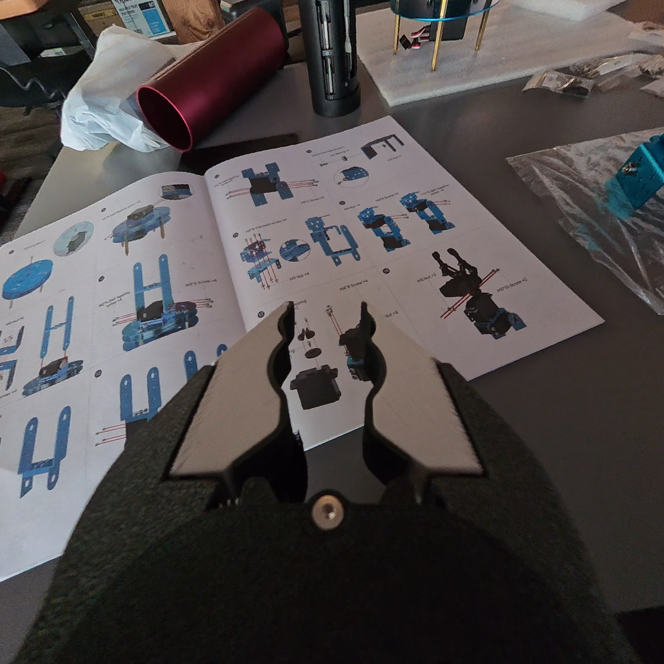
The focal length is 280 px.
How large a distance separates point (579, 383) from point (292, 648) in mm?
187

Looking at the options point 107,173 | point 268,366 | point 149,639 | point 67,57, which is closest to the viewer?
point 149,639

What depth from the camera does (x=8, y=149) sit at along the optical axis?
2.011 meters

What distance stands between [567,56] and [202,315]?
480 millimetres

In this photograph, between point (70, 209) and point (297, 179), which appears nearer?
point (297, 179)

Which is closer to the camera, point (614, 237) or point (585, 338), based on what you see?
point (585, 338)

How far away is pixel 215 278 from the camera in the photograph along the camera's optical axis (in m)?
0.213

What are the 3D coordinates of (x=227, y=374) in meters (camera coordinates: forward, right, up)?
(0.089, -0.033, -0.013)

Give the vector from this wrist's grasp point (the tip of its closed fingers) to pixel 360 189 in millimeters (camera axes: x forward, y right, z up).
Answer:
(100, 26, 115)

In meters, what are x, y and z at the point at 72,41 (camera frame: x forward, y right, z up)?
(1.188, -1.108, 1.238)

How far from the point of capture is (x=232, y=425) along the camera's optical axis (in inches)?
2.85

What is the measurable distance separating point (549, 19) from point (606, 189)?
32.8cm

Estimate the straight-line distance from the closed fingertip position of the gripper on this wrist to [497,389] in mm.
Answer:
106

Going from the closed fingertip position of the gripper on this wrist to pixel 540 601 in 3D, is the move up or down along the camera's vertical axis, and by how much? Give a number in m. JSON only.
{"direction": "down", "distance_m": 0.055}

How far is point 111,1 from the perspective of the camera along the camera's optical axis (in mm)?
2566

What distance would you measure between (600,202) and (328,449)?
0.273 m

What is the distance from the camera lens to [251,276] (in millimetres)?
212

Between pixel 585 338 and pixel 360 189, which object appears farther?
pixel 360 189

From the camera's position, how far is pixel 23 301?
22.9cm

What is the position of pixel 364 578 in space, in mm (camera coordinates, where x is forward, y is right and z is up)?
(44, 5, -39)

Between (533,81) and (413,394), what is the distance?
412 millimetres

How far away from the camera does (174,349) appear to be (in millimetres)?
183

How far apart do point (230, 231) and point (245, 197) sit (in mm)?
42

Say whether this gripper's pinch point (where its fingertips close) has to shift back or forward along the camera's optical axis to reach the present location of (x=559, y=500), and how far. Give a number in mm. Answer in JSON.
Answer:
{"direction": "back", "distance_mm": 96}

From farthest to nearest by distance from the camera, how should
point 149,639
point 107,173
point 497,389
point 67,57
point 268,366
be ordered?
point 67,57 > point 107,173 > point 497,389 > point 268,366 > point 149,639

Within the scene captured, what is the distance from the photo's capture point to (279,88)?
1.191 ft

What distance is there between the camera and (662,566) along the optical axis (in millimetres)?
119
